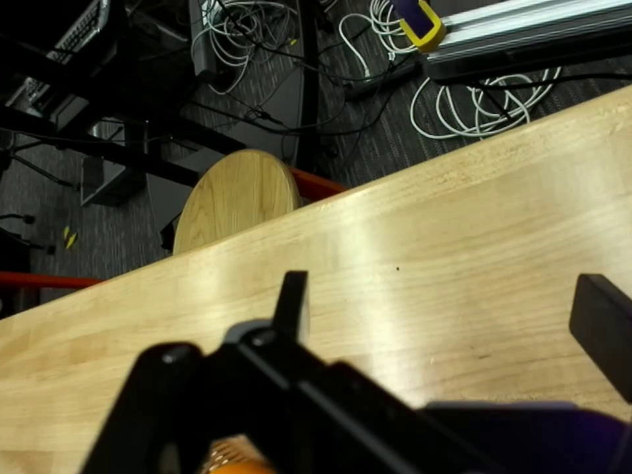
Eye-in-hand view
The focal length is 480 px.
What's the depth of pixel (x=49, y=184) in this frame? Roughly is fine. -> about 290 cm
Guess how far the table near (x=458, y=216) is from the lens. Roughly is fine. -> about 25 cm
Who's closer to the camera, pixel (x=499, y=245) or pixel (x=500, y=31)? -> pixel (x=499, y=245)
